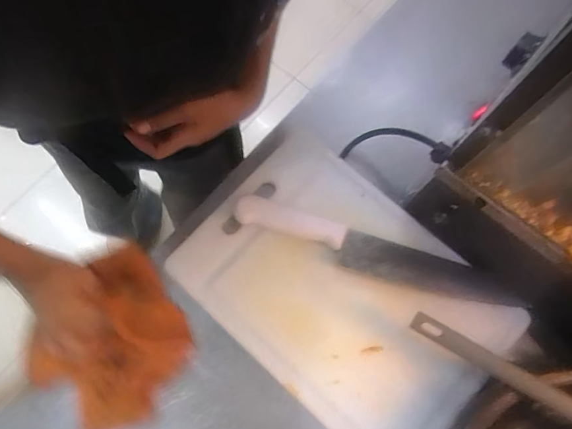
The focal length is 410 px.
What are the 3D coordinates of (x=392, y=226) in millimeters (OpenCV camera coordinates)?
(124, 14, 501)

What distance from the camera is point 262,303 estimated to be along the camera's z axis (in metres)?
0.471

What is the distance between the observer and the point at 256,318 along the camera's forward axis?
1.529 ft

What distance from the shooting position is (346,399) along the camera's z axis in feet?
1.456

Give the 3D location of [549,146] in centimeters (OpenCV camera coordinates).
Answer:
(23.2, -5.9, 39.4)

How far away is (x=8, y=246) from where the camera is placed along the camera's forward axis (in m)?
0.395

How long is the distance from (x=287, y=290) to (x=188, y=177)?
0.905ft

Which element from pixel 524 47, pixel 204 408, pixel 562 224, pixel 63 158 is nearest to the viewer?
pixel 562 224

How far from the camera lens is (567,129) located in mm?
379

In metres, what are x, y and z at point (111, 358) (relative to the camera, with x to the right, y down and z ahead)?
(-0.185, 0.152, 0.418)

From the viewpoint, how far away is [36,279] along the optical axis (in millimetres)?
401

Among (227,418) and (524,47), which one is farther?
(524,47)

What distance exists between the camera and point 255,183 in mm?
515

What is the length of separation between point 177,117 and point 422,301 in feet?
1.072

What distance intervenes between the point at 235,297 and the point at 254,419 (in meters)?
0.134

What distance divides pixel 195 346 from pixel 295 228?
0.177 meters

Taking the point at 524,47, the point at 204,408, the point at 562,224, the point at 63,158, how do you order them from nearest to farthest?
the point at 562,224
the point at 204,408
the point at 524,47
the point at 63,158

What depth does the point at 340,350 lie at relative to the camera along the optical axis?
0.455m

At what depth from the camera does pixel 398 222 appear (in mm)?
501

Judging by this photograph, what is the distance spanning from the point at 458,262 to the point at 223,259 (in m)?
0.269

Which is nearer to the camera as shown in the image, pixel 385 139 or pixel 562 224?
pixel 562 224

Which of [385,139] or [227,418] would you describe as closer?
[227,418]

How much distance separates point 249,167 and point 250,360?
0.758ft
